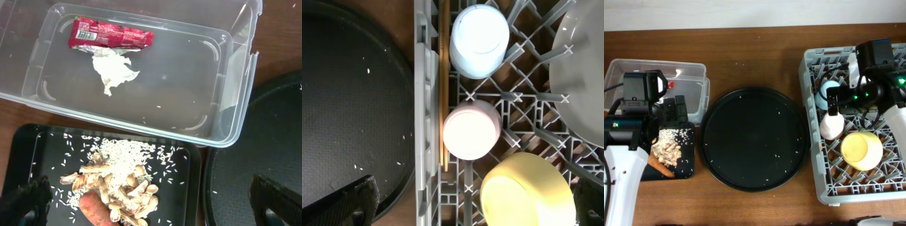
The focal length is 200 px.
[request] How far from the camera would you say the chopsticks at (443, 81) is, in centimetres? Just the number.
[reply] 28.8
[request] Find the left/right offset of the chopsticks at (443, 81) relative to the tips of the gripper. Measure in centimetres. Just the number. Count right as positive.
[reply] -4.3
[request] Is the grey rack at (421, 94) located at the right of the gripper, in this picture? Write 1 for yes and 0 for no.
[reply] 0
